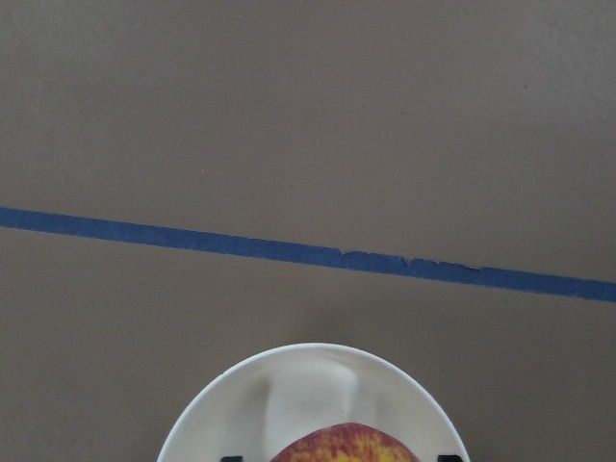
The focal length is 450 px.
- depth at point x=335, y=339: 21 centimetres
- nearer item, point x=149, y=64 vs point x=386, y=396: point x=386, y=396
- Euclidean distance point x=384, y=349 to point x=512, y=83: 15 centimetres
- point x=229, y=121 z distance from camera: 23 centimetres
- sensor-to-point x=384, y=349 distance: 21 centimetres
- point x=451, y=295 depth: 21 centimetres
